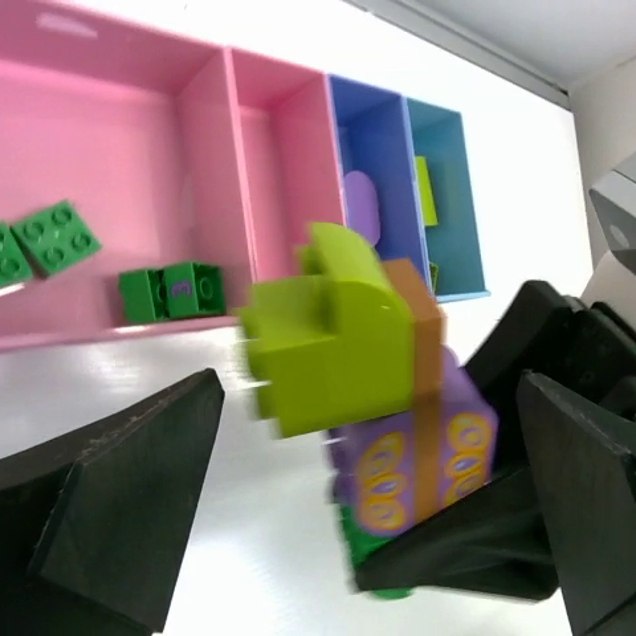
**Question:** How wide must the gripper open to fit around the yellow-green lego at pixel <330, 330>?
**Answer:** About 4.1 cm.

